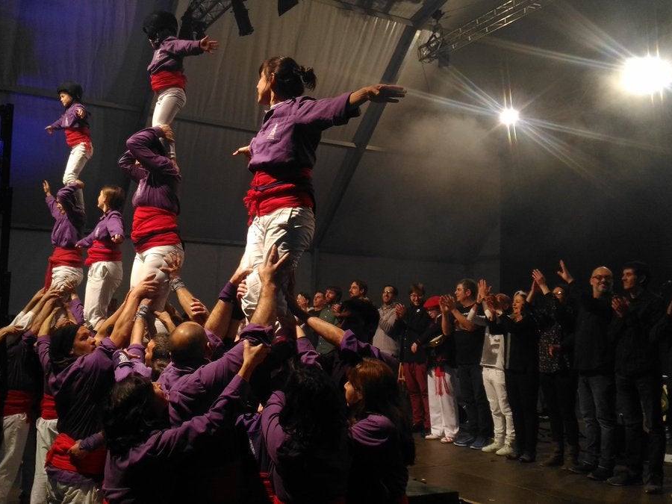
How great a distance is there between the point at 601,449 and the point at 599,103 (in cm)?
634

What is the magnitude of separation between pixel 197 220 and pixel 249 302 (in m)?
9.63

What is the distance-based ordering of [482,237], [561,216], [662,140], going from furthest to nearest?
[482,237], [561,216], [662,140]

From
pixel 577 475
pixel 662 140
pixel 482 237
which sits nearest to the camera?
pixel 577 475

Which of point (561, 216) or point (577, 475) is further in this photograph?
point (561, 216)

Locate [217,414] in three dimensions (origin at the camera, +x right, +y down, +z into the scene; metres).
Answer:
(-0.45, 0.61, 2.59)

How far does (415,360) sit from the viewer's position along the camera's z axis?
28.3 ft

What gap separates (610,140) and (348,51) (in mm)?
4482

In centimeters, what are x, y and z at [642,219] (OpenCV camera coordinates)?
(444, -48, 1003)

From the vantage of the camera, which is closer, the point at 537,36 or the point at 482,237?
the point at 537,36

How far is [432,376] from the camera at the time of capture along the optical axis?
8.12 meters

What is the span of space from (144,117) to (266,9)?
261 cm

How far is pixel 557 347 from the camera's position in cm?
653

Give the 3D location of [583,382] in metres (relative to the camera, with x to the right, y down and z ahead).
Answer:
(2.20, 1.16, 6.14)

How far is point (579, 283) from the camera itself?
10755mm

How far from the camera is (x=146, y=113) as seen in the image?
11040 millimetres

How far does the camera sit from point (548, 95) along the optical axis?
11768mm

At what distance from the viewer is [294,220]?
3.28 m

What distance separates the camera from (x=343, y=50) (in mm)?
11667

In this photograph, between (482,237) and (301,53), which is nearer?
(301,53)

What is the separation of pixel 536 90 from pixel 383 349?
6.09 metres

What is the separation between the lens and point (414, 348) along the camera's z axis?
27.6 ft

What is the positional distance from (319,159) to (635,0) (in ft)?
18.8
